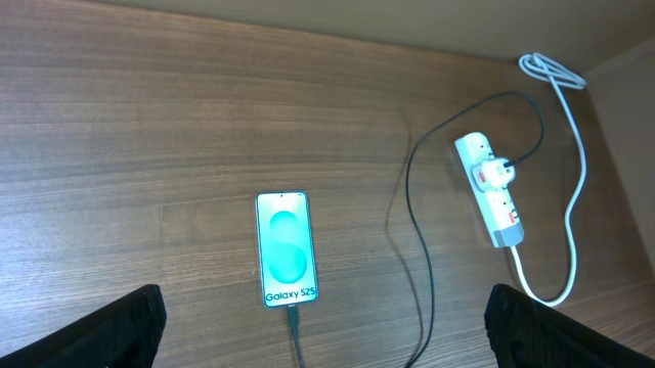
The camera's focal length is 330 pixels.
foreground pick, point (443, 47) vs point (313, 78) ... Point (313, 78).
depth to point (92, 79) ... 413 millimetres.
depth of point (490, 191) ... 572 millimetres.
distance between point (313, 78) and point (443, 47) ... 305 millimetres.
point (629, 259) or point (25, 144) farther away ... Point (629, 259).
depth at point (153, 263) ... 383 millimetres.
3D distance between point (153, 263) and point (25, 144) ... 194 millimetres.
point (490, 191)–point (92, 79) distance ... 617 millimetres.
